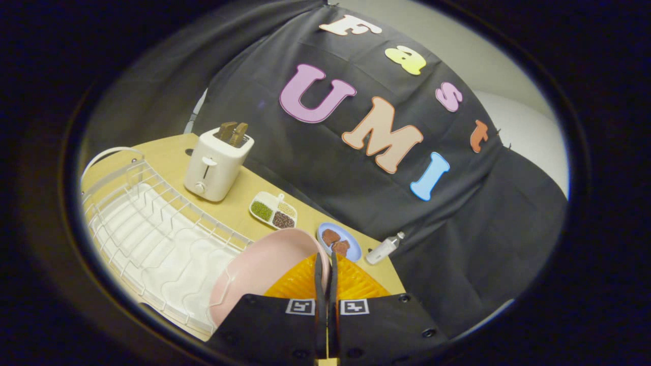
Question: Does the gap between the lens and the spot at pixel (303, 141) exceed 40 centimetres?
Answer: Yes

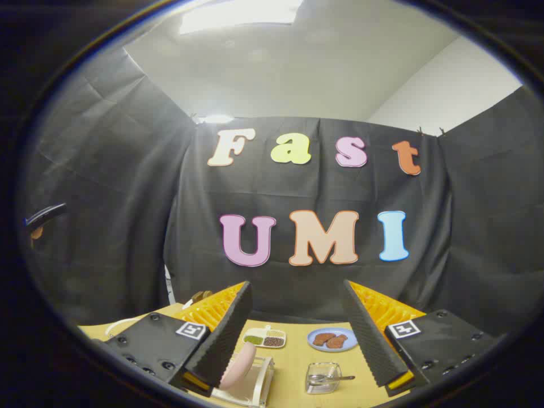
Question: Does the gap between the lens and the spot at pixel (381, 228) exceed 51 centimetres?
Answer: Yes

